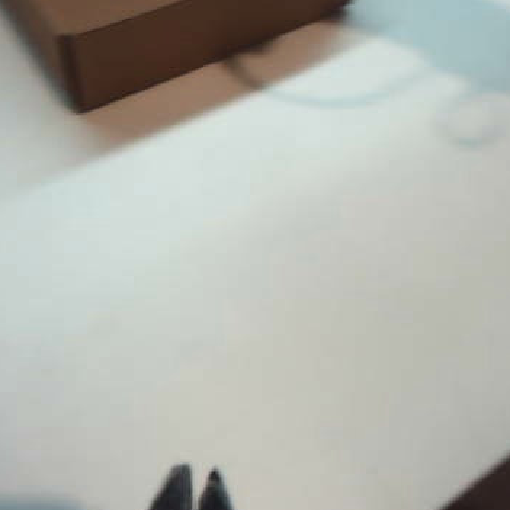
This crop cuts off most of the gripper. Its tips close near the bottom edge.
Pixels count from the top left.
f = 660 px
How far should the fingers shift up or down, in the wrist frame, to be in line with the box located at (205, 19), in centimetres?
0.3 cm up
